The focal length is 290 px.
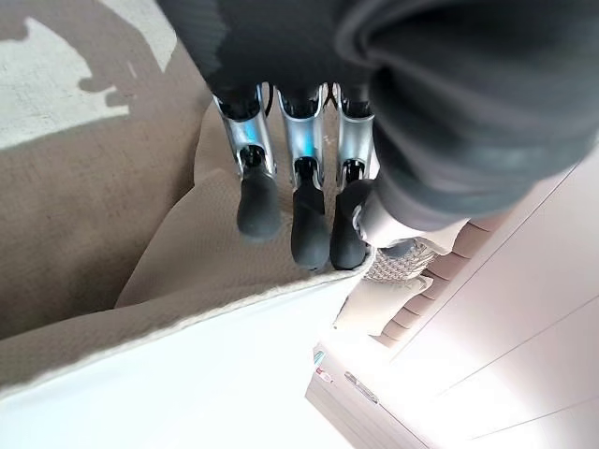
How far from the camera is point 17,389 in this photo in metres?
0.120

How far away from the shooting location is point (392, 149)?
0.068m

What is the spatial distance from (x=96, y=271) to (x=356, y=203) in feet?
1.311

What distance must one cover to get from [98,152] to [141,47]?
0.475 feet

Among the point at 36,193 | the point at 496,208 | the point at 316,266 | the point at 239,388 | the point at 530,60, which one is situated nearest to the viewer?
the point at 530,60

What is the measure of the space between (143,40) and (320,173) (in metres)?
0.385

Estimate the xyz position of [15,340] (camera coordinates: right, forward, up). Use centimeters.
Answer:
(-13.7, 13.7, -4.7)

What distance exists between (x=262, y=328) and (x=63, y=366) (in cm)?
8.9

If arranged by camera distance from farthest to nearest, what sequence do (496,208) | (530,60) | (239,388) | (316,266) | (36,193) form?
(36,193) → (239,388) → (316,266) → (496,208) → (530,60)

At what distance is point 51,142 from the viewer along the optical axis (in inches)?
12.96

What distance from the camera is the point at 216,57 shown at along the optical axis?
82mm

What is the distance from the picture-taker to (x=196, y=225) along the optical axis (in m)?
0.250

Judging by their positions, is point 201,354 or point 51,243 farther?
point 51,243

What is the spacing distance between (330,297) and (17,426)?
157 mm

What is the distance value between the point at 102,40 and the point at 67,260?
0.867 ft

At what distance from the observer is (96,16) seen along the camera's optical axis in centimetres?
33.3

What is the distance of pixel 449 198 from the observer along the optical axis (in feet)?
0.211

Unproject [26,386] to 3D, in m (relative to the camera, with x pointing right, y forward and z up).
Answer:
(-0.117, 0.121, -0.061)

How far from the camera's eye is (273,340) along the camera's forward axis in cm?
18.1

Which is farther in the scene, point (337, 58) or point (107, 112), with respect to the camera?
point (107, 112)

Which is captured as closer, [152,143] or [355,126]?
[355,126]

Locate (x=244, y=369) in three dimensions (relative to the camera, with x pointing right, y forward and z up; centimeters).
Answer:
(-4.0, 19.3, -8.5)

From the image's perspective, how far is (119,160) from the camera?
0.378m
